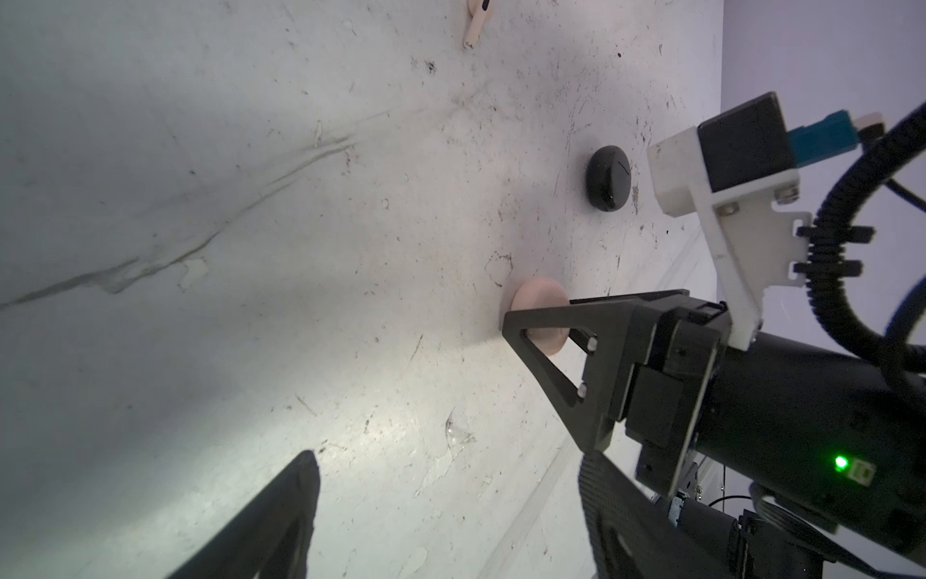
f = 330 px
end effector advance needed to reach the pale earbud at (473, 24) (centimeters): 15.7
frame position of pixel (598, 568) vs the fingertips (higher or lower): lower
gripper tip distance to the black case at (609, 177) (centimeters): 23.8
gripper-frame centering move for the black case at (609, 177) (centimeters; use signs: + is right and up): (12.0, 4.3)
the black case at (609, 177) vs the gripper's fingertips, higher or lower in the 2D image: higher
